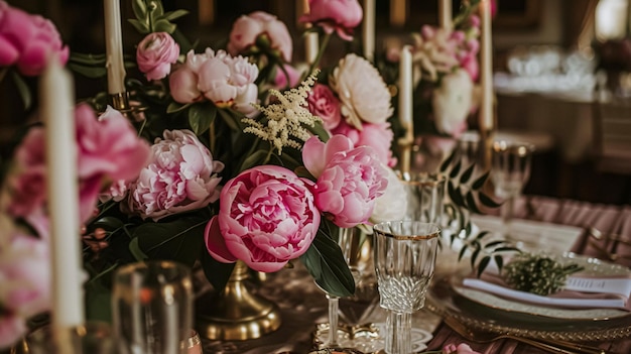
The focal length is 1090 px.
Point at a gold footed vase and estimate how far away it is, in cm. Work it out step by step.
Pixel: (237, 311)
Edges: (197, 316), (277, 307)
Apparent size = √((277 − 197)² + (316 − 307)²) = 81 px
Actual size ≈ 10.5 cm
Distance from the camera = focal length × actual size / apparent size = 1090 × 10.5 / 81 = 141.3 cm
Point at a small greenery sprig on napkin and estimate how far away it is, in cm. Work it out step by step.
Pixel: (537, 273)
Edges: (502, 272), (582, 269)
Apparent size = √((582 − 502)² + (272 − 269)²) = 80 px
Actual size ≈ 11.1 cm
Distance from the camera = focal length × actual size / apparent size = 1090 × 11.1 / 80 = 151.2 cm
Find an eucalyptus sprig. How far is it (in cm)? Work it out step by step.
Pixel: (467, 205)
Edges: (452, 152), (486, 266)
Apparent size = √((486 − 452)² + (266 − 152)²) = 119 px
Actual size ≈ 17.2 cm
Distance from the camera = focal length × actual size / apparent size = 1090 × 17.2 / 119 = 157.5 cm
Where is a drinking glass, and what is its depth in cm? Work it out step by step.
Pixel: (510, 178)
Edges: (507, 239), (511, 141)
Apparent size = √((511 − 507)² + (239 − 141)²) = 98 px
Actual size ≈ 16.5 cm
Distance from the camera = focal length × actual size / apparent size = 1090 × 16.5 / 98 = 183.5 cm
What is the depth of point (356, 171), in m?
1.23
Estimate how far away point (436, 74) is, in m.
1.87
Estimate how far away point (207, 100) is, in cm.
136.0
